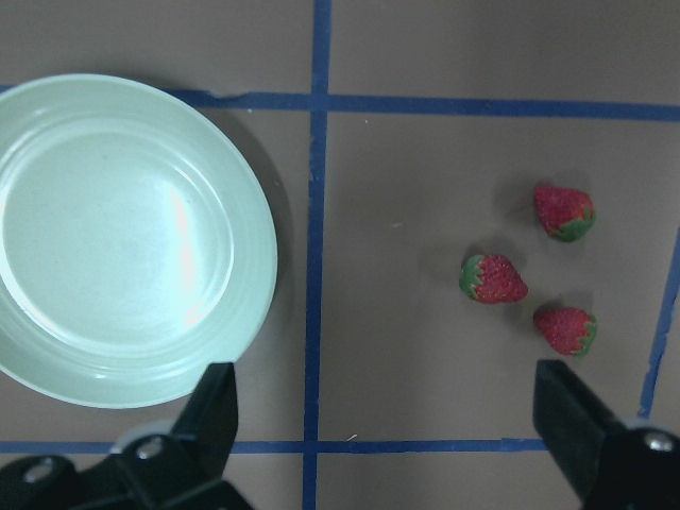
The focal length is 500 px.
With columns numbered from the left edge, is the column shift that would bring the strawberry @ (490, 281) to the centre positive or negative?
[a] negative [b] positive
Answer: a
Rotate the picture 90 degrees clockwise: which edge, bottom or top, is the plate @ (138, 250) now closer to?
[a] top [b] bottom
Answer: a
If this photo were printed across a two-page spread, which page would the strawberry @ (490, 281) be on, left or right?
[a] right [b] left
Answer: a
